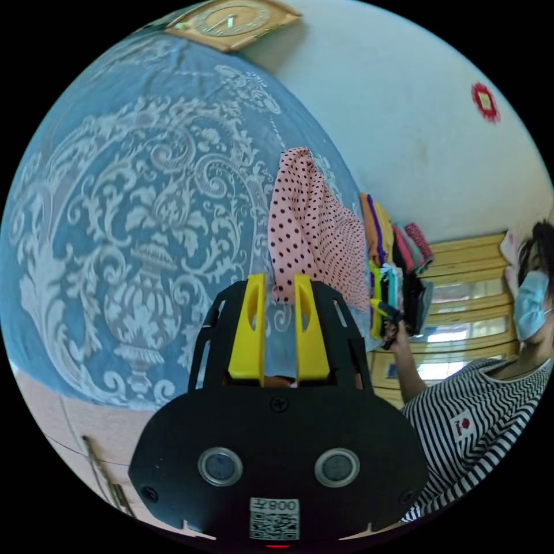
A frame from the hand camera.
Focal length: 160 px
real distance point (x=287, y=370) to point (x=390, y=236) (inches)	49.6
larger camera distance point (x=381, y=152) or point (x=390, y=236)	point (x=390, y=236)
point (x=285, y=266) distance to camera (inches)	11.3
